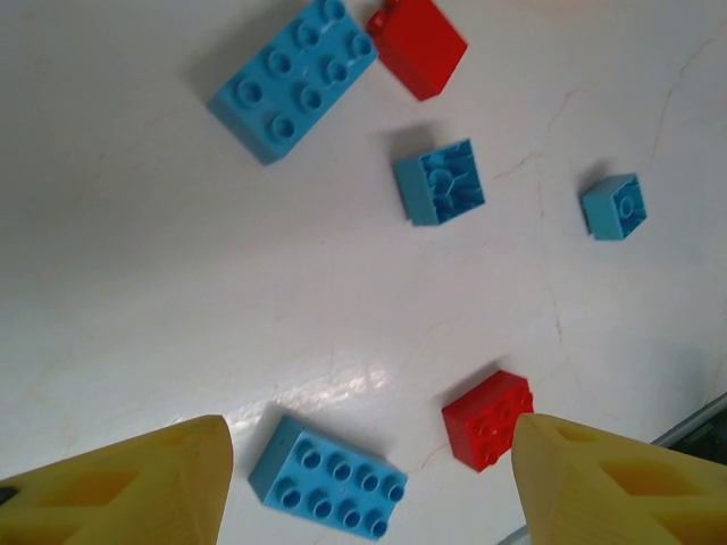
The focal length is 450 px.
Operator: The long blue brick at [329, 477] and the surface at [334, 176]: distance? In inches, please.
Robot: 5
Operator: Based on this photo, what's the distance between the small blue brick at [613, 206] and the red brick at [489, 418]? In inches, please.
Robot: 6
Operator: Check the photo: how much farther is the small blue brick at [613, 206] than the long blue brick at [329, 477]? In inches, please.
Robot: 3
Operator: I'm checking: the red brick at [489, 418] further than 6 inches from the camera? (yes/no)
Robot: yes
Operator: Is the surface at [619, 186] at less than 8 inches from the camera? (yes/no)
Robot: no
